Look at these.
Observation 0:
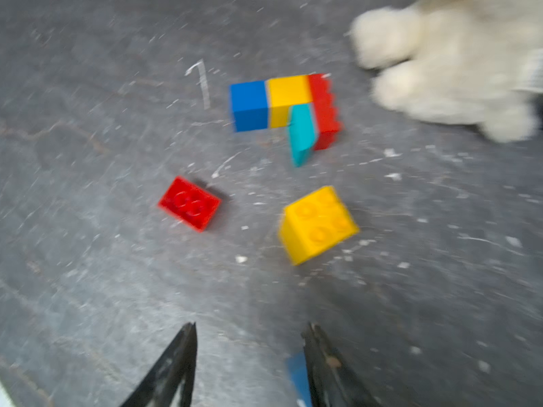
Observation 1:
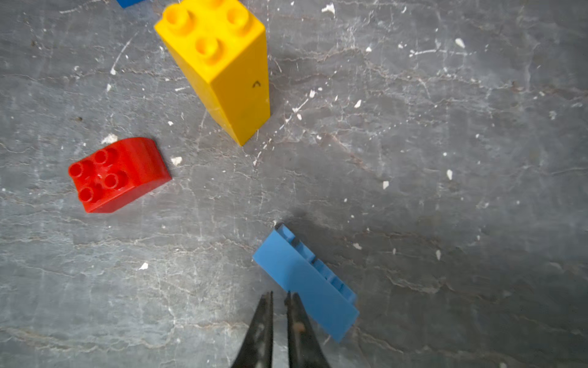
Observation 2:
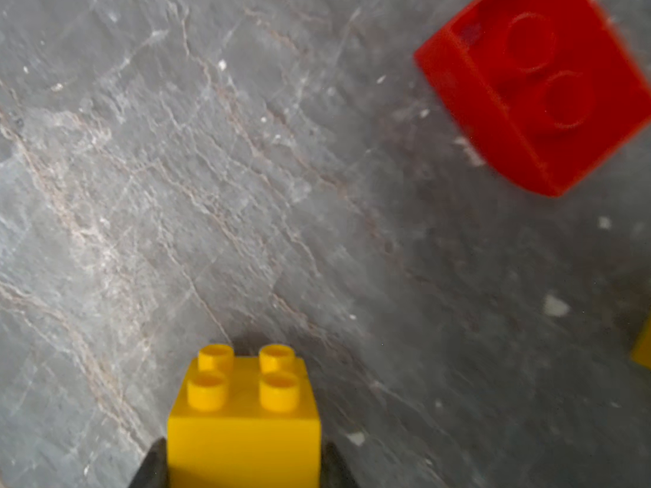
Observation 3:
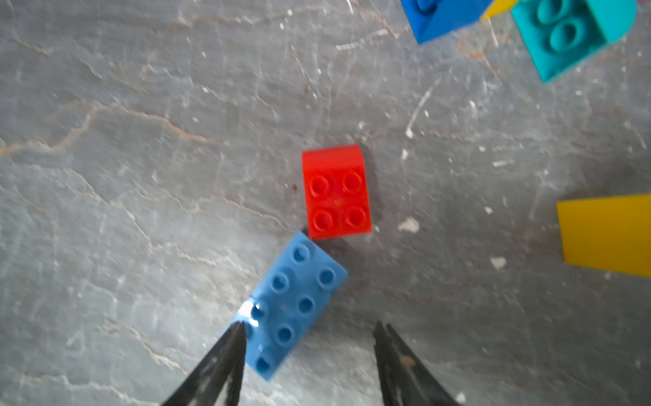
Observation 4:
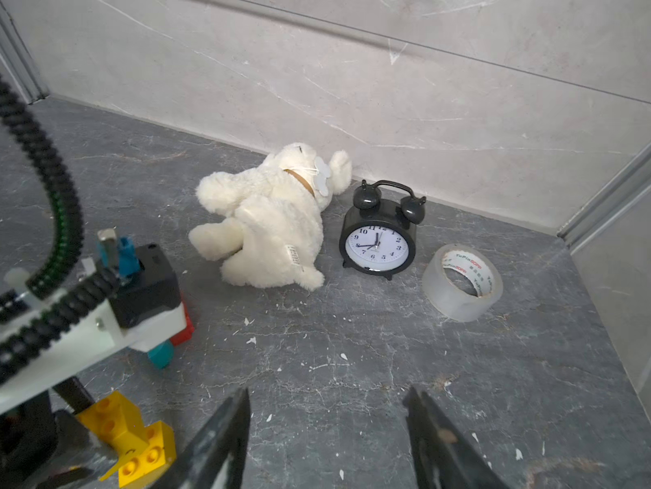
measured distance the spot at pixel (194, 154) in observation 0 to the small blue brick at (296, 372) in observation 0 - 206 millimeters
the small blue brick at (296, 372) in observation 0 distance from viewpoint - 181 millimeters
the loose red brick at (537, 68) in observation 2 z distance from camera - 106 millimeters
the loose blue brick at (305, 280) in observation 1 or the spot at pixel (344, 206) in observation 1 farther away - The spot at pixel (344, 206) in observation 1
